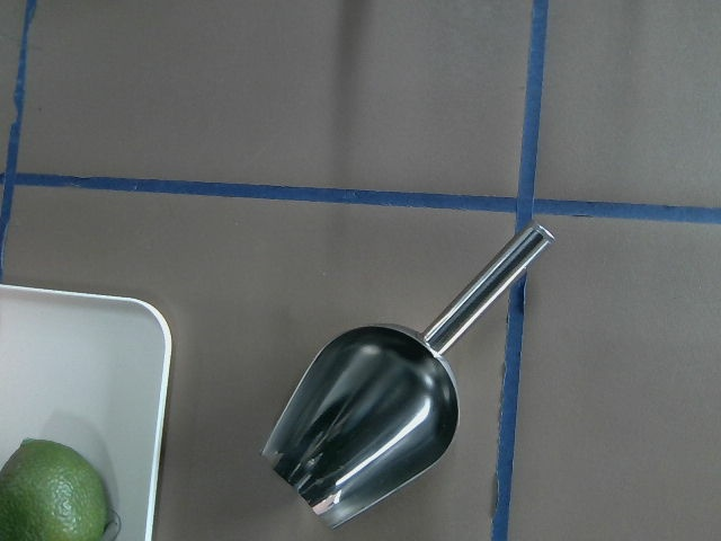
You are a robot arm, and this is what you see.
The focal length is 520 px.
How far away from the viewer does the spot at pixel [400, 300] sit? 36.3 cm
At what distance from the camera does the spot at pixel [224, 296] appear? 38.6 cm
Depth to the spot at pixel [424, 249], please. 36.2 cm
How far off is the spot at pixel [65, 271] from whoever took this picture? 41.0 cm
What's the depth of the spot at pixel [587, 436] in this frame? 33.7 cm
Quick one: depth of the spot at pixel [581, 179]? 34.6 cm
Could you tell me how far apart the spot at pixel [424, 249] and the spot at pixel [224, 296] really are? 15.1 cm
